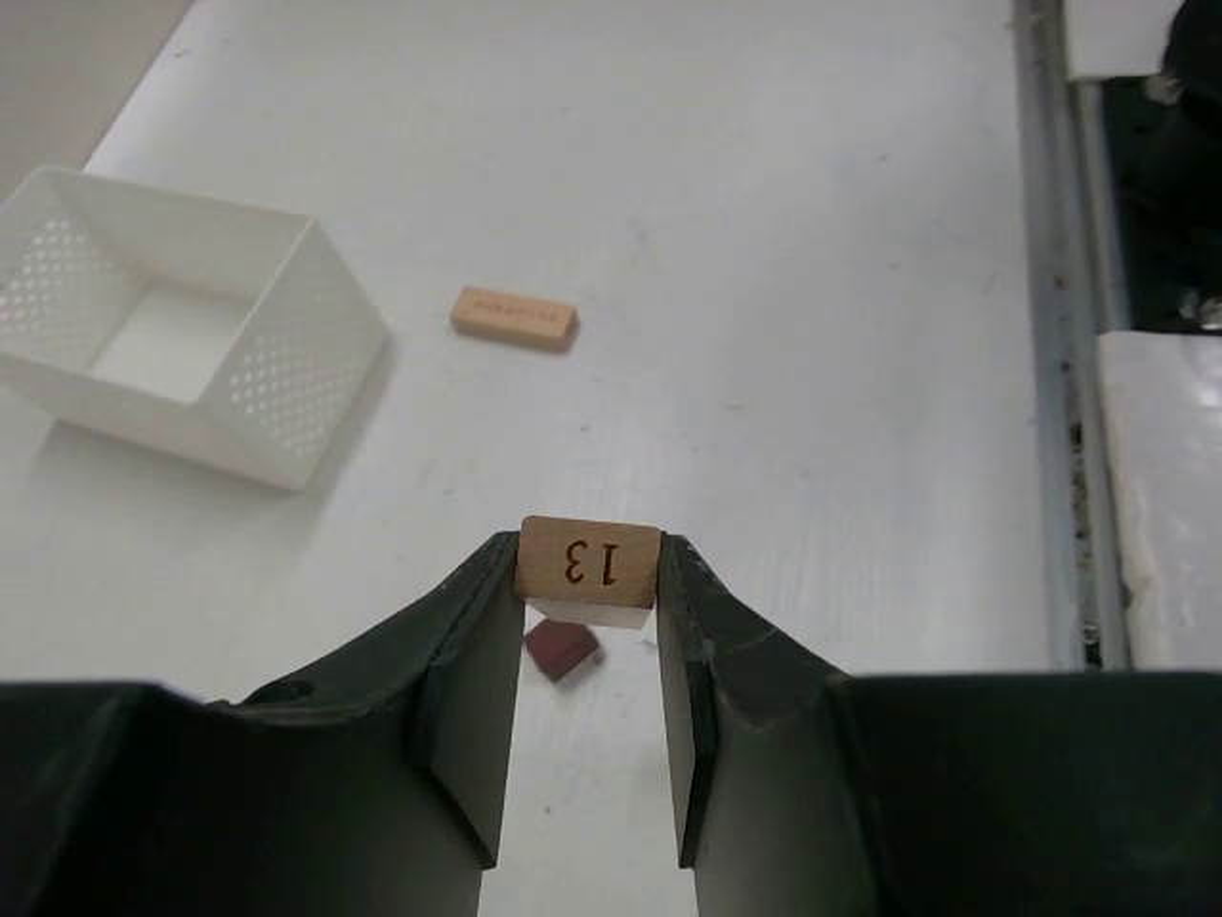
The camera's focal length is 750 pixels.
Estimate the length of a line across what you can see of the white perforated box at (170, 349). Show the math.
Real span ~ 14.6 cm
Endpoints: (142, 444), (214, 201)
Span in pixels = sqrt((214 - 142)**2 + (444 - 201)**2) = 253 px
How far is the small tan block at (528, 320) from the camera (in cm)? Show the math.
Real span ~ 7.8 cm
Endpoints: (454, 308), (576, 329)
Span in pixels = sqrt((576 - 454)**2 + (329 - 308)**2) = 124 px
Distance = focal length * real span / span in pixels = 750 * 7.8 / 124 = 47.2 cm
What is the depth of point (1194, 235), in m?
0.417
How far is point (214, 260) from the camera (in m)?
0.460
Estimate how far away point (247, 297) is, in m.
0.492
